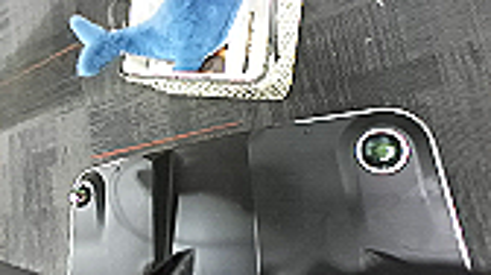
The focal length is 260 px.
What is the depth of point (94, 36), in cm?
55.3
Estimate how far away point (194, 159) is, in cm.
48.5
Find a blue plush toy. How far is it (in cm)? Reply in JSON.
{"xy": [182, 33], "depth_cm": 52.8}
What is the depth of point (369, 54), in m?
0.57
